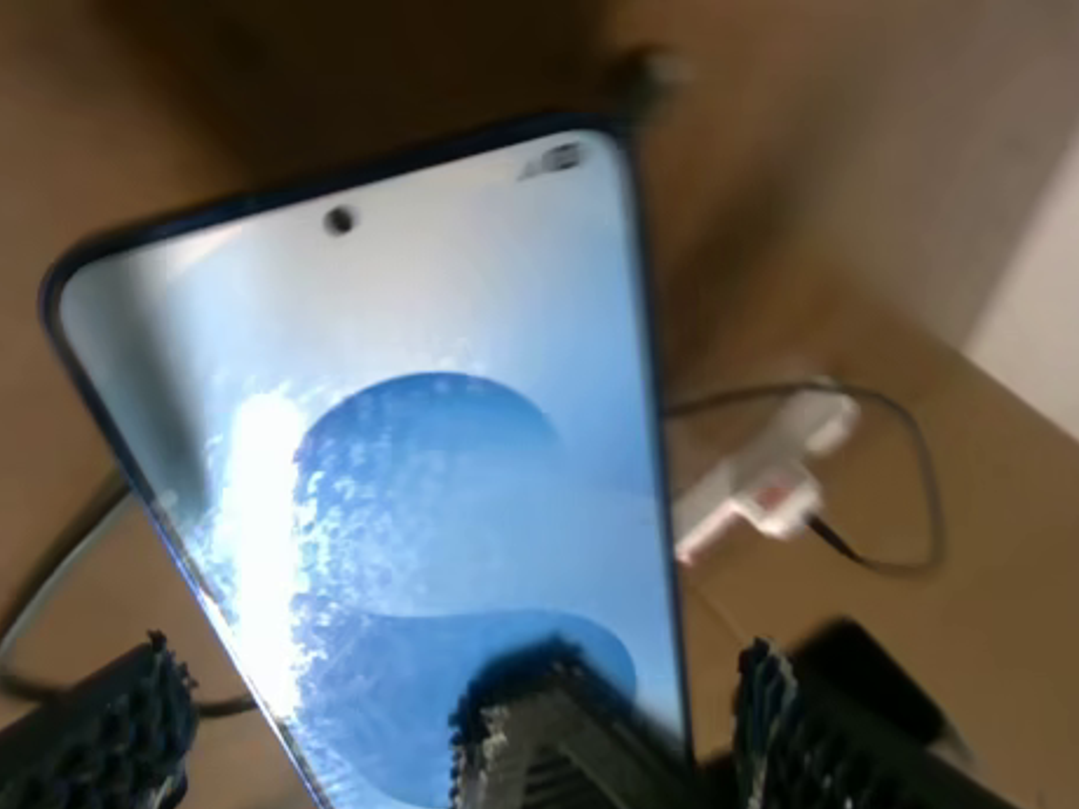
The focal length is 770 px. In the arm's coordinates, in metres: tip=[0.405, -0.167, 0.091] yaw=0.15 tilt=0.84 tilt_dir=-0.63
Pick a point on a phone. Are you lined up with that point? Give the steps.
Phone: at (355, 341)
Going straight down, the gripper lands at: (332, 516)
Error right in the image ≈ 0.012 m
Error up in the image ≈ 0.024 m
Image right, in the arm's axes = (cos(yaw), sin(yaw)) = (cos(0.15), sin(0.15)) = (0.989, 0.149)
Image up, in the arm's axes = (-sin(yaw), cos(yaw)) = (-0.149, 0.989)
Move = error right × image right + error up × image up = 0.012 × (0.989, 0.149) + 0.024 × (-0.149, 0.989) = (0.008, 0.026) m
New position = tip + move = (0.405, -0.167) + (0.008, 0.026) = (0.413, -0.141) m
Length of the move = √(0.008² + 0.026²) = 0.027 m
Lined up (within 0.02 m)? 0.027 ≥ 0.02, so no
